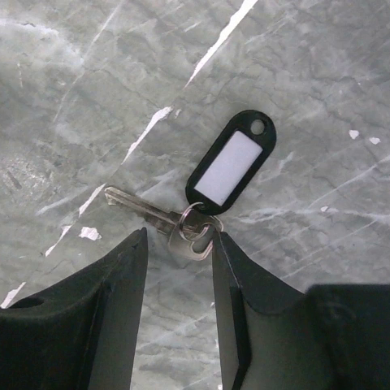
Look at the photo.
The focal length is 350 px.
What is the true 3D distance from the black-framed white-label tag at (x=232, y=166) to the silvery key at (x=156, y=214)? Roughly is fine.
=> approximately 4 cm
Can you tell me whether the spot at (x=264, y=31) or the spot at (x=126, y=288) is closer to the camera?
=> the spot at (x=126, y=288)
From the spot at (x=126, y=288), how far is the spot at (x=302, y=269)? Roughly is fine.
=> approximately 10 cm
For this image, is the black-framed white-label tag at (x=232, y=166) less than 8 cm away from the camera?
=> no
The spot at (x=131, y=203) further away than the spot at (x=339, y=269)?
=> no
